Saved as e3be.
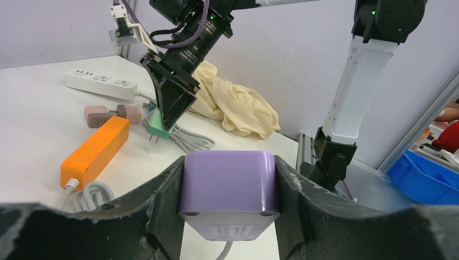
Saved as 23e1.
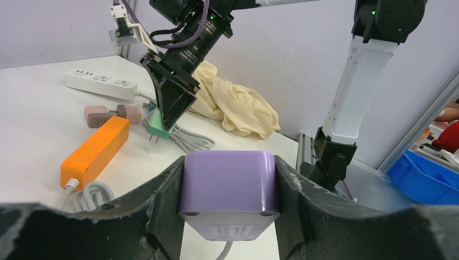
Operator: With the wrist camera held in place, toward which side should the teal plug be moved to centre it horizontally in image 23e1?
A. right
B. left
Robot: A
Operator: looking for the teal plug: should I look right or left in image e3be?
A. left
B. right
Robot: A
